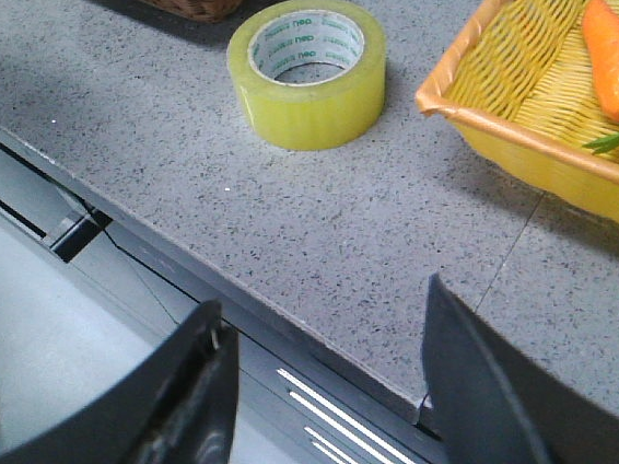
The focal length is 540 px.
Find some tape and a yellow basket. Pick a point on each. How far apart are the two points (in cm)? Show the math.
Tape: at (317, 114), depth ≈ 35.6 cm
Yellow basket: at (512, 80), depth ≈ 35.9 cm
Gap in the image plane ≈ 13.1 cm
Depth gap = 35.9 − 35.6 = 0.3 cm
Total distance = √(gap in the image plane² + depth gap²) = √(13.1² + 0.3²) = 13.1 cm
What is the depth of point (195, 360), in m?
0.088
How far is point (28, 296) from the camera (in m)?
1.286
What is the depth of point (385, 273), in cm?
32.1
